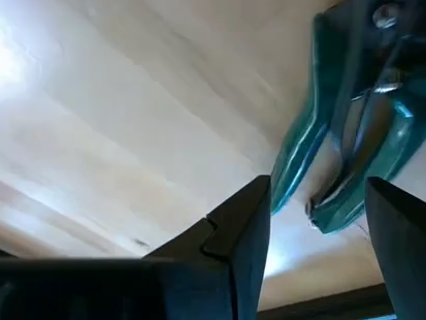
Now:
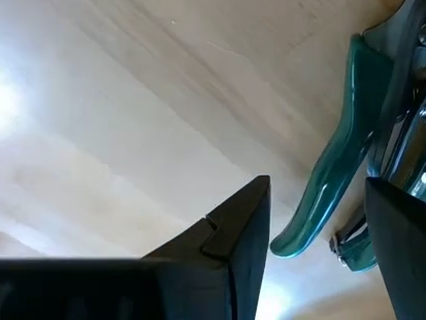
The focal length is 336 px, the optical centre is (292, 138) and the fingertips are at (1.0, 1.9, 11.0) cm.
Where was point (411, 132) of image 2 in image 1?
[371, 106]
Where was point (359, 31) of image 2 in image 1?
[322, 11]
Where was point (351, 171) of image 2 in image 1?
[315, 141]
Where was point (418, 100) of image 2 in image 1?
[375, 78]
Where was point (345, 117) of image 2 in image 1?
[310, 90]
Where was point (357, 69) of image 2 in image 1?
[320, 48]
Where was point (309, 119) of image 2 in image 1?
[280, 90]
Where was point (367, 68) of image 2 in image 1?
[329, 47]
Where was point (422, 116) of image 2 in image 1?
[382, 92]
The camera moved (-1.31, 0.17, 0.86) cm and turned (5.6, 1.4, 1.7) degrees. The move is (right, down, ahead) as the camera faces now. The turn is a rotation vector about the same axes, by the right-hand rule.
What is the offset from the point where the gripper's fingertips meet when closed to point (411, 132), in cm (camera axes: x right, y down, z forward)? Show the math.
Same point in image 1: (371, 106)
Lens distortion: small
With the camera's turn undone = (371, 106) rotated by (-5.6, -1.4, -1.7) degrees = (362, 137)
Shift in x = 362 - 411 = -49 px
Pixels from centre = 362 - 292 = 70 px
Depth = (focal length * move right - pixels from centre * move ahead) / shift = (336 * (-1.31) - 70 * 0.86) / (-49) = (-440.16 - 60.2) / (-49) = -500.36 / (-49) = 10.2 cm
Right of the camera = (x - centre x) * depth / focal length = (411 - 292) * 10.2 / 336 = 3.6 cm
Down from the camera = (y - centre y) * depth / focal length = (132 - 138) * 10.2 / 336 = -0.2 cm
From the fingertips = (right, down, depth) - fingertips = (3.6, -0.2, 10.2) - (1.0, 1.9, 11.0) = (2.6, -2.1, -0.8) cm
Would the fingertips close on that exact spot? no
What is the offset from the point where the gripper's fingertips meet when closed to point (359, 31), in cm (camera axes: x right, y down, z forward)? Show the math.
Same point in image 1: (322, 11)
Lens distortion: small
With the camera's turn undone = (322, 11) rotated by (-5.6, -1.4, -1.7) degrees = (310, 47)
Shift in x = 310 - 359 = -49 px
Pixels from centre = 310 - 292 = 18 px
Depth = (focal length * move right - pixels from centre * move ahead) / shift = (336 * (-1.31) - 18 * 0.86) / (-49) = (-440.16 - 15.48) / (-49) = -455.64 / (-49) = 9.3 cm
Right of the camera = (x - centre x) * depth / focal length = (359 - 292) * 9.3 / 336 = 1.9 cm
Down from the camera = (y - centre y) * depth / focal length = (31 - 138) * 9.3 / 336 = -3.0 cm
From the fingertips = (right, down, depth) - fingertips = (1.9, -3.0, 9.3) - (1.0, 1.9, 11.0) = (0.9, -4.9, -1.7) cm
Would the fingertips close on that exact spot? no
